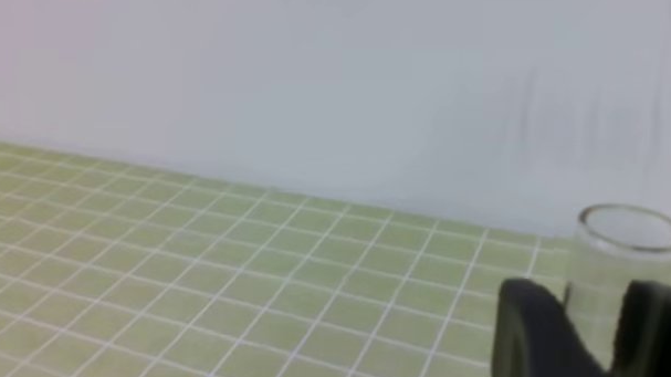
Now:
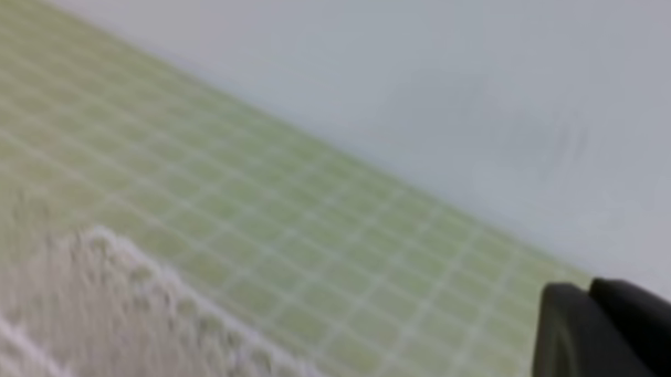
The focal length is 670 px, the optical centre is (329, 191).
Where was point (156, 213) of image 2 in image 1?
[209, 361]
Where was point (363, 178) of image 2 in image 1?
[435, 233]
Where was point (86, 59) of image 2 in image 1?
[104, 201]
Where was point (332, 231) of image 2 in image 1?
[419, 312]
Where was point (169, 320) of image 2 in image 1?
out of view
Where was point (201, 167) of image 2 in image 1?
[249, 283]
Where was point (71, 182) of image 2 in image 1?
[106, 355]
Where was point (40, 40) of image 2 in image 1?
[53, 198]
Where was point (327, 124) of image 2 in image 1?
[376, 185]
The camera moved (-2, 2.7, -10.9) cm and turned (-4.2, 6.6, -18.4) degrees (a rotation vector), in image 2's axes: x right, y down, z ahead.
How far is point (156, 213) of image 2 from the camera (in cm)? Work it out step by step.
In image 1: (209, 361)
Lens distortion: small
With the camera's turn undone = (209, 361) rotated by (4.2, -6.6, 18.4) degrees = (90, 255)
Disparity in x = 90 - 156 = -66 px
Pixels from centre = 90 - 329 = -239 px
Depth = (focal length * move right - pixels from centre * move ahead) / disparity = (670 * (-2) - (-239) * (-10.9)) / (-66) = (-1340 - 2605.1) / (-66) = -3945.1 / (-66) = 59.8 cm
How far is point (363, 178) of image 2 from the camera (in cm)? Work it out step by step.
In image 1: (435, 233)
Lens distortion: small
With the camera's turn undone = (435, 233) rotated by (4.2, -6.6, 18.4) degrees = (347, 203)
Disparity in y = 203 - 178 = 25 px
Pixels from centre = 203 - 191 = 12 px
Depth = (focal length * move down - pixels from centre * move ahead) / disparity = (670 * 2.7 - 12 * (-10.9)) / 25 = (1809 - (-130.8)) / 25 = 1939.8 / 25 = 77.6 cm
